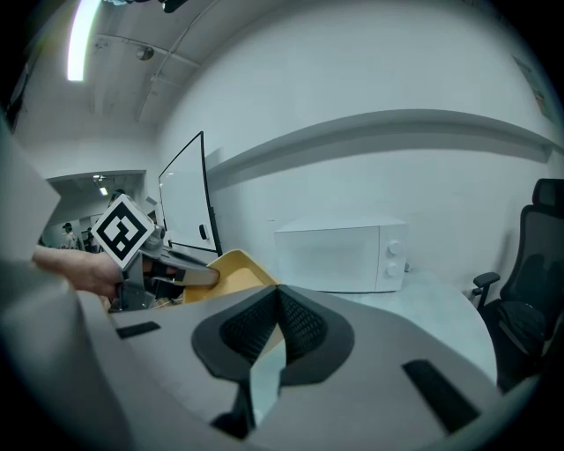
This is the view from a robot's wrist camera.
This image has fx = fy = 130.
Is it the surface at x=247, y=247 or the surface at x=315, y=115 that's closer to the camera?
the surface at x=315, y=115

What's the distance to the surface at x=339, y=216 from the camera position? Give it in centimetres.
73 cm

depth from camera for the surface at x=353, y=125
Give it in centimetres.
56 cm

please estimate depth for the surface at x=370, y=141
Give it in centimetres.
58 cm

If you measured straight from the surface at x=353, y=125 to the surface at x=315, y=115 with a ruler, what would you get? Give it in centimetres.
21 cm

